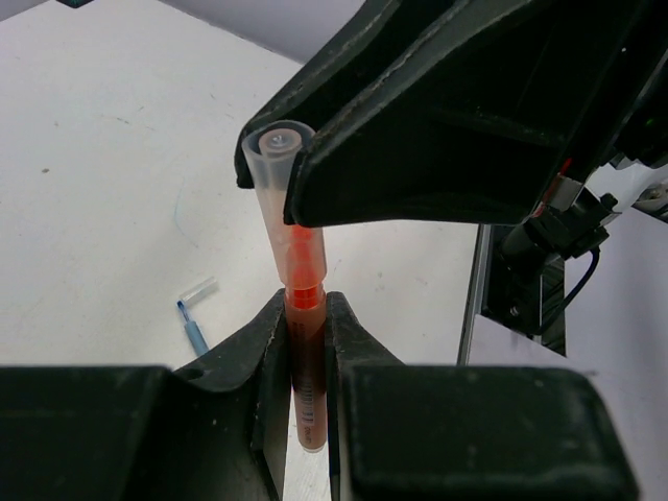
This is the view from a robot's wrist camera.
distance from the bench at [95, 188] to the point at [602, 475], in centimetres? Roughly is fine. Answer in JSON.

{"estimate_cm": 49}

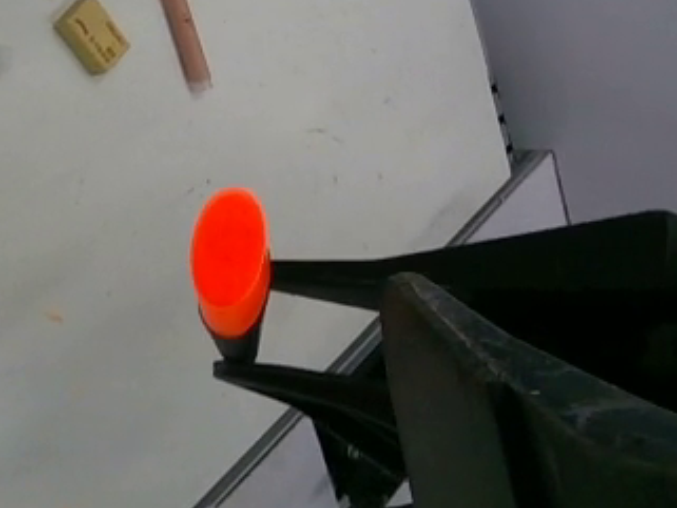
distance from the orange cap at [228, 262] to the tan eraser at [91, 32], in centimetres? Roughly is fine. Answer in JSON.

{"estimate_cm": 23}

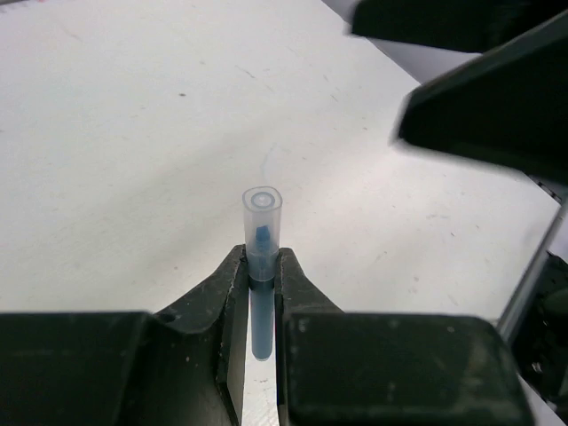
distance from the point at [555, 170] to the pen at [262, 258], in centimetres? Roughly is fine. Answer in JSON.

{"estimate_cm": 9}

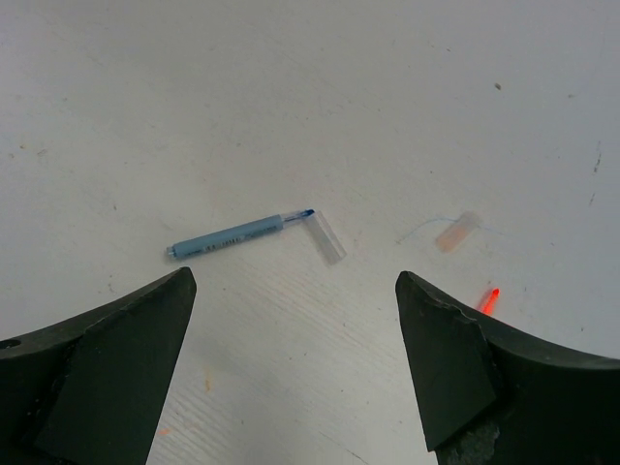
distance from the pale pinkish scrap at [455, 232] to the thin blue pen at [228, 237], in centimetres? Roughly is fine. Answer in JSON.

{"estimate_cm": 17}

